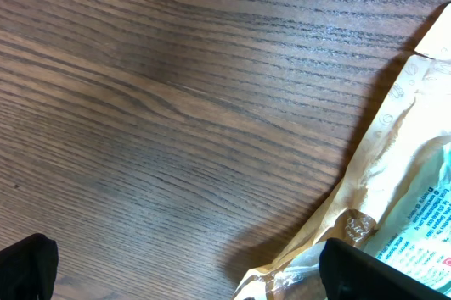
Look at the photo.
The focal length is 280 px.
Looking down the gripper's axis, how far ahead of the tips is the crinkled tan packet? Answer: 59 mm
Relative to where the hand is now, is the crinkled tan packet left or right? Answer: Right
